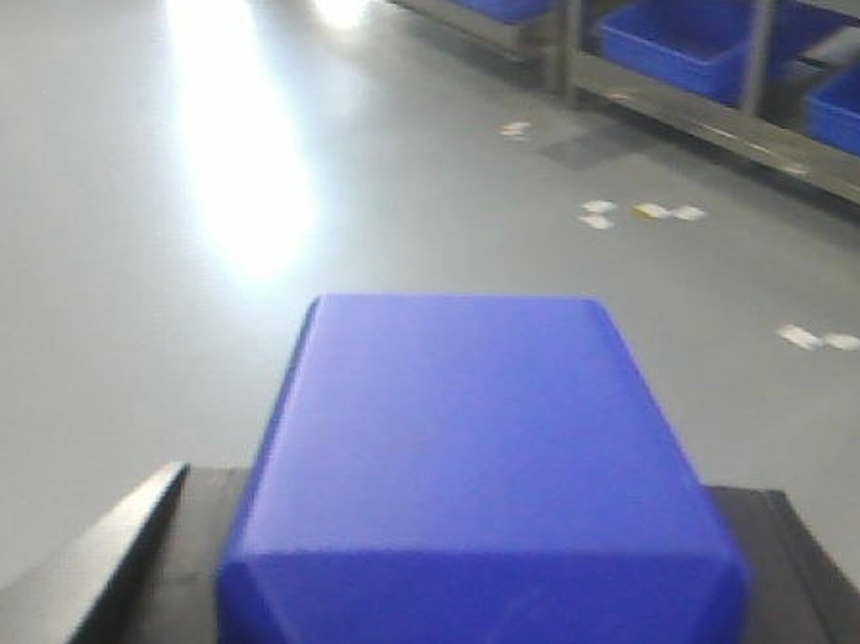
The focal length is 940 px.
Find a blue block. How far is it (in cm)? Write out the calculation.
Pixel: (483, 575)
Edges: (220, 569), (743, 569)
Size in the image = 743 − 220 = 523 px
Physical size ≈ 4.4 cm
Distance = focal length × physical size ÷ size in the image = 940 × 4.4 ÷ 523 = 7.9 cm
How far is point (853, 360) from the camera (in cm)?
177.0
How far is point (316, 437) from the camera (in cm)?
9.6
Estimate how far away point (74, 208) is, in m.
2.325
